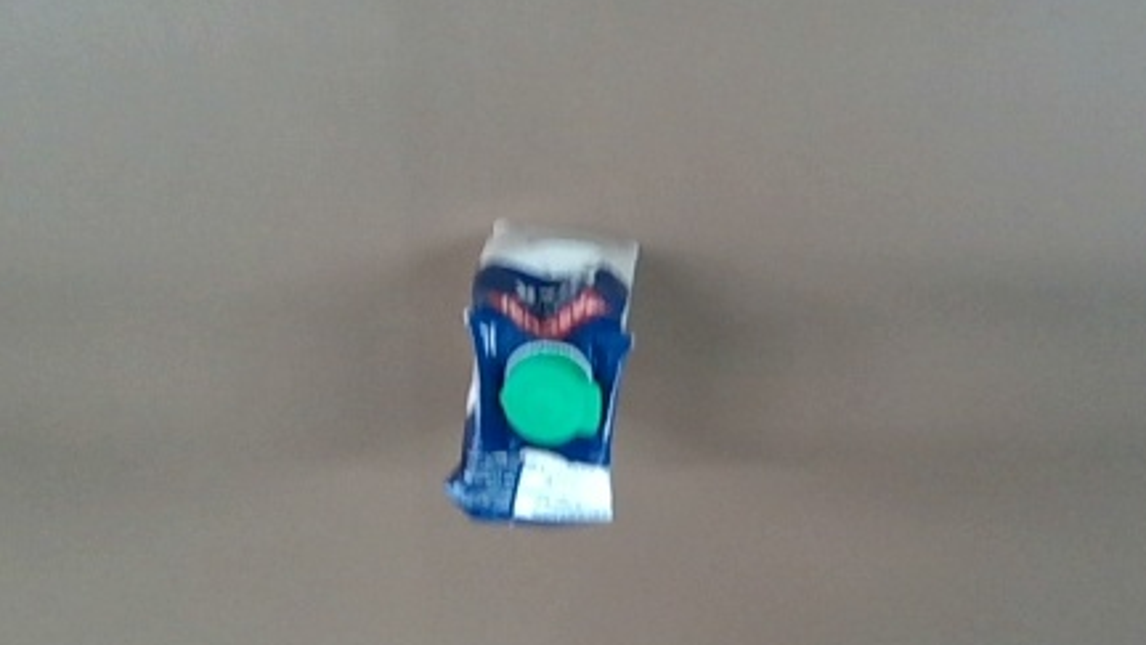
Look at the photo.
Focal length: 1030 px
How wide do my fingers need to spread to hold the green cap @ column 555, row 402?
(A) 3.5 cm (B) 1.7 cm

A

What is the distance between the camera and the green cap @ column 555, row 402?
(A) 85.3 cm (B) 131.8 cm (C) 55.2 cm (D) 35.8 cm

D

